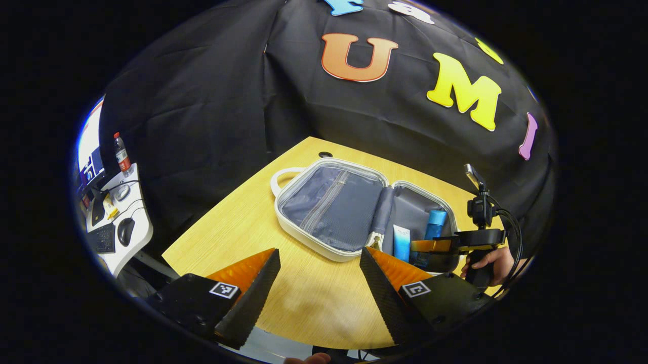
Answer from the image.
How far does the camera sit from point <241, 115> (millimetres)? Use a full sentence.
The scene depth at point <241, 115> is 592 mm.
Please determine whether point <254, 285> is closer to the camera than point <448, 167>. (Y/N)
Y
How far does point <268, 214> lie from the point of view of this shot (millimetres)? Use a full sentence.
Point <268, 214> appears at a camera distance of 351 mm.
